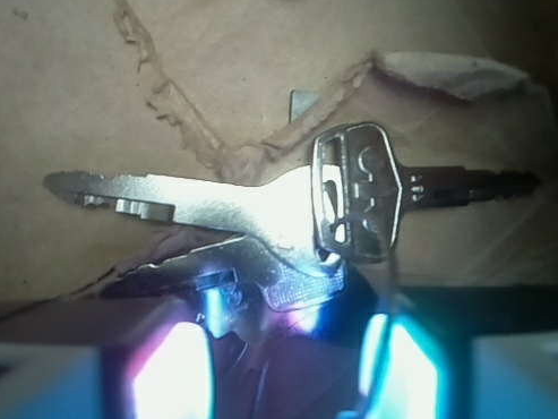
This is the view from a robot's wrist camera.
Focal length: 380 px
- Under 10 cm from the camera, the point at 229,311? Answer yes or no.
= yes
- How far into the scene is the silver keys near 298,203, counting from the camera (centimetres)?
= 8.1
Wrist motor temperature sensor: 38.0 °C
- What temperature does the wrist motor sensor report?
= 38.0 °C
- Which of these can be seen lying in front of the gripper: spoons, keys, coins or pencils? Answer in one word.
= Keys
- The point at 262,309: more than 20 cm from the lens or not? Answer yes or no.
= no
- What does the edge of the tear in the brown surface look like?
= Rough and ragged
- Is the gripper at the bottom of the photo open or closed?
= Open
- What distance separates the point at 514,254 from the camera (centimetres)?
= 8.6
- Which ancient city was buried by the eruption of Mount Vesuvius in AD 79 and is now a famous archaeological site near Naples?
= The city was Pompeii.
